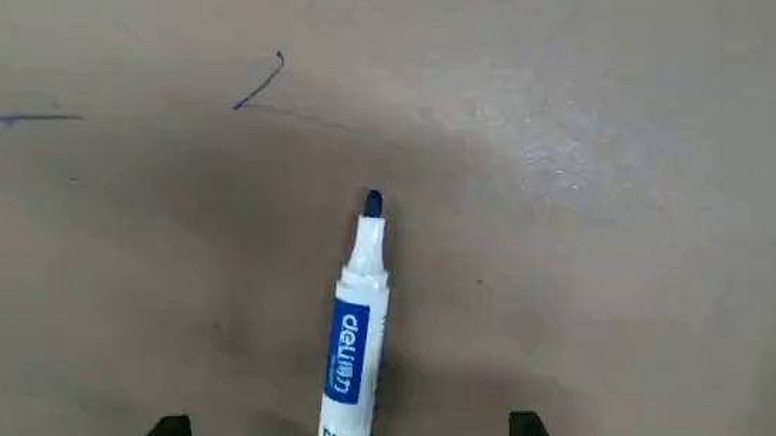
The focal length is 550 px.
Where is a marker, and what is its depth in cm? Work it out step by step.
Position in the image: (360, 300)
Endpoints: (326, 374), (375, 381)
Apparent size = √((375 - 326)² + (381 - 374)²) = 49 px
Physical size ≈ 1.4 cm
Depth = focal length · physical size / apparent size = 550 · 1.4 / 49 = 15.7 cm
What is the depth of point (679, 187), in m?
0.151
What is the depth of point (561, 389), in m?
0.160
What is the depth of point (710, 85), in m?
0.148
